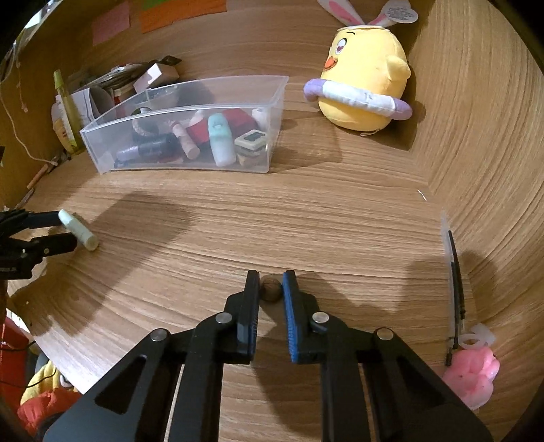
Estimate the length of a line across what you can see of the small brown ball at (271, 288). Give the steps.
Real size ≈ 1.6 cm
Endpoints: (271, 276), (271, 302)
Apparent size = 302 - 276 = 26 px
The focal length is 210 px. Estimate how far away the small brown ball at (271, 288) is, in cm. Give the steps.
Distance from the camera = focal length × real size / apparent size = 210 × 1.6 / 26 = 12.9 cm
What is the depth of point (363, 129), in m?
0.251
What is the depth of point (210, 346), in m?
0.061
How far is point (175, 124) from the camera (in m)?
0.170
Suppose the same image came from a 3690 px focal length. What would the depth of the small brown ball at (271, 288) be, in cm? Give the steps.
Distance from the camera = focal length × real size / apparent size = 3690 × 1.6 / 26 = 227.1 cm
